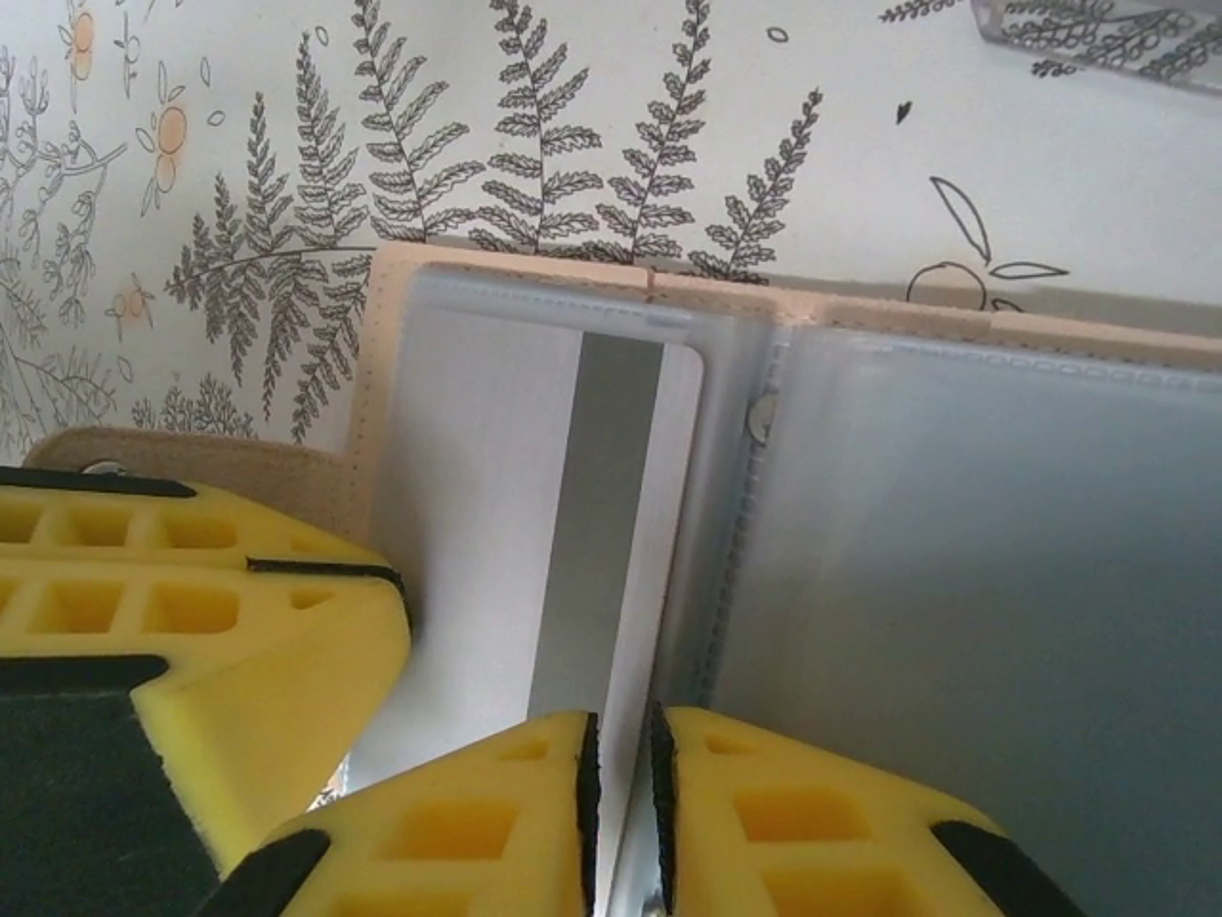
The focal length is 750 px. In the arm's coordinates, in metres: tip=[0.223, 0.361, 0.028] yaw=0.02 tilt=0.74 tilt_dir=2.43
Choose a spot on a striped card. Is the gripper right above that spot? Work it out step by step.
Striped card: at (485, 533)
Going straight down, the gripper lands at: (643, 732)
Offset right in the image: about -0.027 m
Offset up in the image: about 0.025 m
Image right, in the arm's axes = (cos(yaw), sin(yaw)) = (cos(0.02), sin(0.02)) = (1.000, 0.020)
Image up, in the arm's axes = (-sin(yaw), cos(yaw)) = (-0.020, 1.000)
Move = offset right * image right + offset up * image up = -0.027 * (1.000, 0.020) + 0.025 * (-0.020, 1.000) = (-0.028, 0.024) m
Target = tip + move = (0.223, 0.361) + (-0.028, 0.024) = (0.195, 0.385) m
Length of the move = sqrt((-0.028)^2 + 0.024^2) = 0.037 m
Lined up (within 0.02 m)? 0.037 >= 0.02, so no
